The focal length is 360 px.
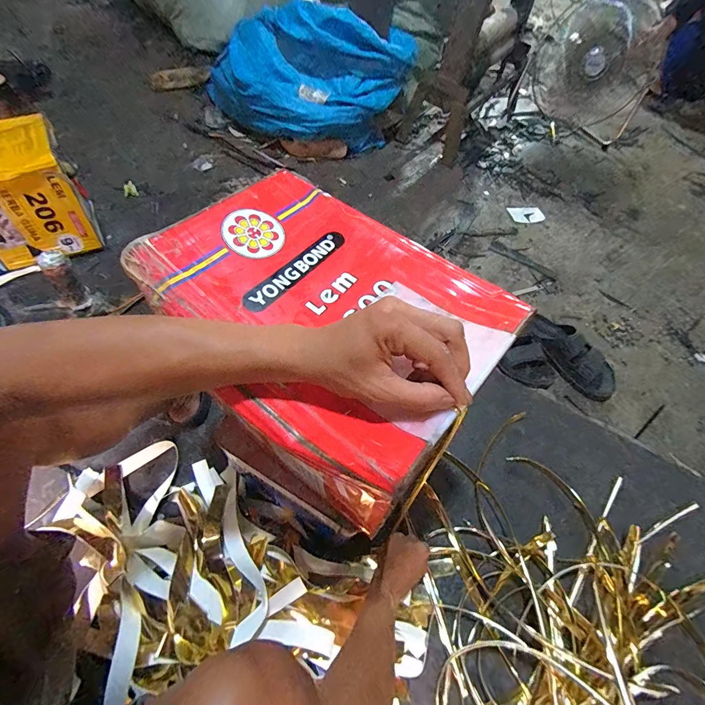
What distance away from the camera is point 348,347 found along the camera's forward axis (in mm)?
257

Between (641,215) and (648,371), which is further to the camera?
(641,215)

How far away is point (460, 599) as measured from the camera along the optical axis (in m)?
0.598

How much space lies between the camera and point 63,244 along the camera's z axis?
83.0 centimetres

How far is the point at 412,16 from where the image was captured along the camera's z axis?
1300 mm

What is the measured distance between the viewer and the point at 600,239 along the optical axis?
1.173 metres

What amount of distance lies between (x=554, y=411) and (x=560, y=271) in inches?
20.05

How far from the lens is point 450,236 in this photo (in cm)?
114.8

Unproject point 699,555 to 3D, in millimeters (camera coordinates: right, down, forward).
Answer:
(617, 360, 636)

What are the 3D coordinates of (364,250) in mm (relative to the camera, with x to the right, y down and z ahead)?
(13, -115, 401)

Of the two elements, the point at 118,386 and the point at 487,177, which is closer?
the point at 118,386

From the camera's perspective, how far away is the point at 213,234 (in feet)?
1.251

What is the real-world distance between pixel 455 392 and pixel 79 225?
94.9 centimetres

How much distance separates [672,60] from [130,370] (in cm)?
263.7

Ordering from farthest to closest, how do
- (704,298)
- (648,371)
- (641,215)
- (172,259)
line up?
(641,215) → (704,298) → (648,371) → (172,259)

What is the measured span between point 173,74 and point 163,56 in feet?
2.007

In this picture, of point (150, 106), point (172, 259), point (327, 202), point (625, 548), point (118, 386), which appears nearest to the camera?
point (118, 386)

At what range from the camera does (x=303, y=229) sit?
417 millimetres

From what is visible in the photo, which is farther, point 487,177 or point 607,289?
point 487,177

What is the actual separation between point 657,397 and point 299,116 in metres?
1.272

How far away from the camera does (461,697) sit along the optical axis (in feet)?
1.703

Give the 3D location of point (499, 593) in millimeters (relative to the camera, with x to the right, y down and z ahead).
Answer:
(246, 402, 597)

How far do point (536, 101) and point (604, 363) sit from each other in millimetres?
1464
